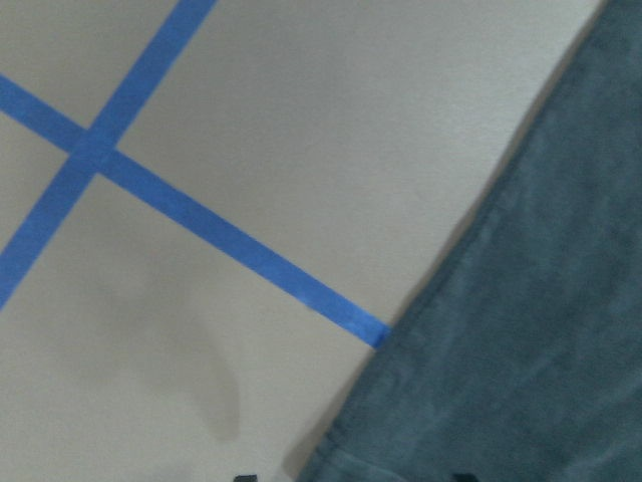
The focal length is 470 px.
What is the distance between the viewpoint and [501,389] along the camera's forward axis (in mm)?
209

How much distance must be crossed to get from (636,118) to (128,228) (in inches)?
8.86

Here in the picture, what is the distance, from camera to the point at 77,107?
0.544ft

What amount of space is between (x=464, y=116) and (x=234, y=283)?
11.6cm

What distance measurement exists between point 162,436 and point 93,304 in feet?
0.187

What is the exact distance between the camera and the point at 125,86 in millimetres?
168

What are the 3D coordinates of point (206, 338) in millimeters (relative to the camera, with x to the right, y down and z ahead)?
(-45, 37, 180)

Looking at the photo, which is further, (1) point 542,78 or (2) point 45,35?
(1) point 542,78

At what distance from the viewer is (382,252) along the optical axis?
7.49 inches

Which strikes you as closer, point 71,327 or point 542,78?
point 71,327

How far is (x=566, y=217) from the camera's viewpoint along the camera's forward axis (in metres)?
0.208

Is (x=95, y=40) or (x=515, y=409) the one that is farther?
(x=515, y=409)

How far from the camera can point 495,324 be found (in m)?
0.205

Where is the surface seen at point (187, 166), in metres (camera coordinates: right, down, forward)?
(-0.050, -0.029, 0.174)

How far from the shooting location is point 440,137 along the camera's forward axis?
191mm

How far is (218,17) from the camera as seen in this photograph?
17.3 cm

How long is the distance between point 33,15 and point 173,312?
0.380 ft

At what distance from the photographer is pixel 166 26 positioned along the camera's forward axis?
0.170 meters

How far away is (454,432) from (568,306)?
0.077 meters

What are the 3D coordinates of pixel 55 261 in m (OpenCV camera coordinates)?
(-0.096, 0.006, 0.168)

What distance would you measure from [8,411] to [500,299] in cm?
19.9
